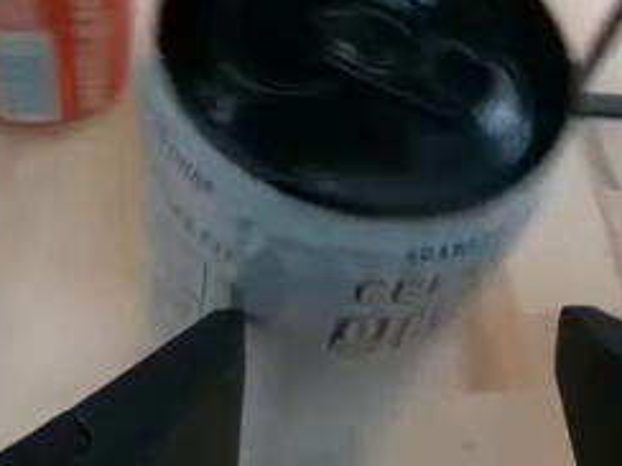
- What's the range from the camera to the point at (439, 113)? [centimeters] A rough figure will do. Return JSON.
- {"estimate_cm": 10}
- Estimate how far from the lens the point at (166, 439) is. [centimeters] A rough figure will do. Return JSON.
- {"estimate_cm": 7}
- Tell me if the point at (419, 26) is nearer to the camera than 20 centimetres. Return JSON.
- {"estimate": true}
